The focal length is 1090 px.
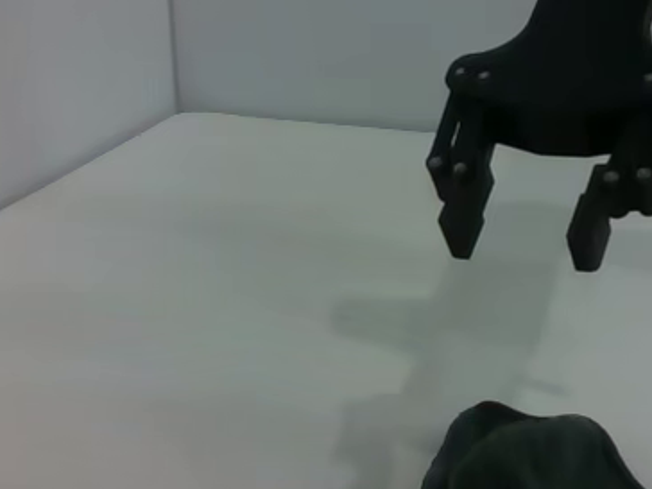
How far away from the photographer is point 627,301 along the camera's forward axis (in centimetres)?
59.6

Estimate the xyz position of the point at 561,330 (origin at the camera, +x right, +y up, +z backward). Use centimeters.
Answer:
(12.3, -4.5, -56.4)

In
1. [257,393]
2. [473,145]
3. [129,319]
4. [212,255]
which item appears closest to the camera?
[473,145]

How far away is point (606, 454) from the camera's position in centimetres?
41.7

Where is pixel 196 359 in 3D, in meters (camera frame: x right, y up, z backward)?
(-0.064, -0.056, -0.534)

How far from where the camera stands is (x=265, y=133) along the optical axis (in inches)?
34.93

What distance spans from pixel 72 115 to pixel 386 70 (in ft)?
0.82

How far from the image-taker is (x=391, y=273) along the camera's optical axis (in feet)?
2.07

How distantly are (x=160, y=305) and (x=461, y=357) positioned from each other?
167mm

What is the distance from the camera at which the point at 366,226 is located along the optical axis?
701mm

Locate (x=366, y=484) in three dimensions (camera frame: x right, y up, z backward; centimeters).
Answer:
(1.6, -9.7, -43.6)

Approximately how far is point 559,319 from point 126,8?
0.44m

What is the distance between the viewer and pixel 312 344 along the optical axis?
0.55m

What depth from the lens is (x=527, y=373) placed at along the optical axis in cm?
52.1

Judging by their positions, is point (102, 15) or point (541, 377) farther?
point (102, 15)

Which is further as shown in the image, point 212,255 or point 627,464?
point 212,255

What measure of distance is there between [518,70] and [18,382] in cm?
27.2

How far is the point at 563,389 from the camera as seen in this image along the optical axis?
0.51 metres

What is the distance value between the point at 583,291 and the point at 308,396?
19.1 centimetres

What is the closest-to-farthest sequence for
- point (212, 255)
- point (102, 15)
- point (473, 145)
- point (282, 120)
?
point (473, 145) → point (212, 255) → point (102, 15) → point (282, 120)

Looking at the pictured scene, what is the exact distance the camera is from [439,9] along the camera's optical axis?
2.777ft

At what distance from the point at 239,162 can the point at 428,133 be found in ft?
0.55
